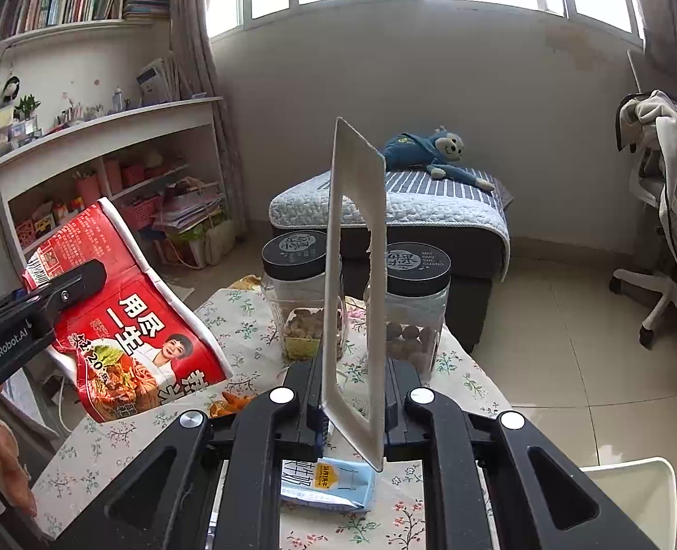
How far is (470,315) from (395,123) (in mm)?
786

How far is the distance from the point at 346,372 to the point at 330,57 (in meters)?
1.143

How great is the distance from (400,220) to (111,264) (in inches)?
20.46

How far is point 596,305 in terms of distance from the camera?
75.8cm

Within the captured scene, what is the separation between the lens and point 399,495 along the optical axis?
0.235 meters

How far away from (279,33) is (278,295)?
1219mm

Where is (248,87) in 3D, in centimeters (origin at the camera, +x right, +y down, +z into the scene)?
(-42.5, -84.9, 110.4)

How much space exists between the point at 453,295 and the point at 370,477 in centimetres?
47.5

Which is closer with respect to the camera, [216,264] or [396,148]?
[396,148]

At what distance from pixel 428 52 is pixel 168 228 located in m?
1.256

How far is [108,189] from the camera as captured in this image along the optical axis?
2.934 feet

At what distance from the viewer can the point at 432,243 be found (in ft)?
1.865

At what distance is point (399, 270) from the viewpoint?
31.1 centimetres

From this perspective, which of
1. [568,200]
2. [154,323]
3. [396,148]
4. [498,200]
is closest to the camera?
[154,323]

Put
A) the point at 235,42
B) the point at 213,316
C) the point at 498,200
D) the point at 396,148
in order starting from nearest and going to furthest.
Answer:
the point at 213,316 < the point at 498,200 < the point at 396,148 < the point at 235,42

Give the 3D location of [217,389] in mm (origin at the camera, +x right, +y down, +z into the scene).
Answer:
(-172, 163, 371)

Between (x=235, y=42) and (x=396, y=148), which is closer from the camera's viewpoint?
(x=396, y=148)

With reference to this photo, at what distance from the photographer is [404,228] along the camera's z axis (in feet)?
1.881

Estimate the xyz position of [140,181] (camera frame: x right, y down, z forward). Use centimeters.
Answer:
(-89.6, -41.2, 106.0)

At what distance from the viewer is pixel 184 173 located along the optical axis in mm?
1300

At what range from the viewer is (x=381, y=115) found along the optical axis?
40.04 inches

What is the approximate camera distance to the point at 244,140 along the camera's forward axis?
1256mm
